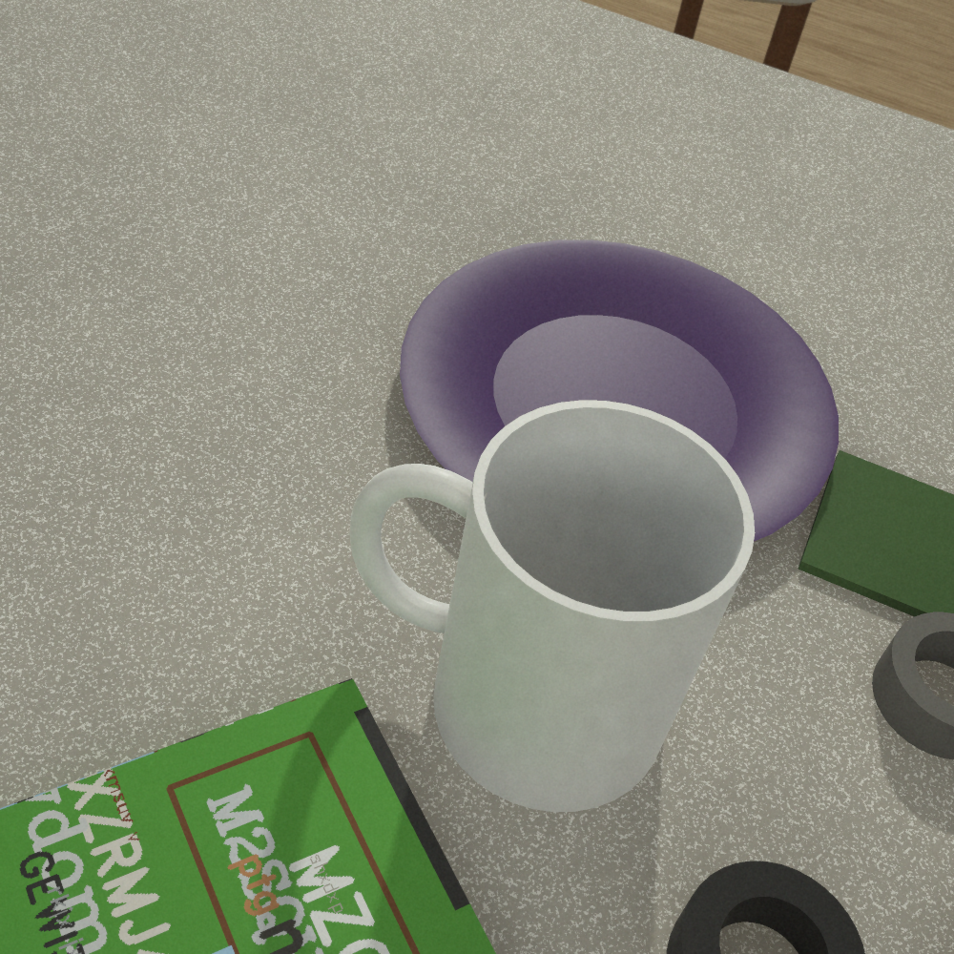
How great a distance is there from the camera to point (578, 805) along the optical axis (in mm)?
406

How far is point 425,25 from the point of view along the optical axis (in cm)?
71.0

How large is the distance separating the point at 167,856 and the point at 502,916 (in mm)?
100

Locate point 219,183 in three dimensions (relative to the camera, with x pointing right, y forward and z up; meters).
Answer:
(-0.119, 0.595, 0.136)

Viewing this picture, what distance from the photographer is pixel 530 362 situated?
537 millimetres

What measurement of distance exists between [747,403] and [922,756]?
16.3 centimetres

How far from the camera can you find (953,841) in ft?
1.376

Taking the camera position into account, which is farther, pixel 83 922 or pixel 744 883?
pixel 744 883

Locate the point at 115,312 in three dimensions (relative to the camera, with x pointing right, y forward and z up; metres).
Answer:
(-0.149, 0.531, 0.068)

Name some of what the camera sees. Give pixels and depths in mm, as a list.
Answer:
- plate (623,351): 549 mm

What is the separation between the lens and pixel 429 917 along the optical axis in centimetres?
36.9

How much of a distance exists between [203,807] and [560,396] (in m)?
0.226

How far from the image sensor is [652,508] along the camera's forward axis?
0.402 m

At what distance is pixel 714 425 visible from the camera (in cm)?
52.6

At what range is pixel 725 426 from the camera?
527mm

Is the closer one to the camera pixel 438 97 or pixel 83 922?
pixel 83 922

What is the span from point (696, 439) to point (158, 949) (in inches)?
8.18

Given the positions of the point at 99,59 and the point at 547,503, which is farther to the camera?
the point at 99,59
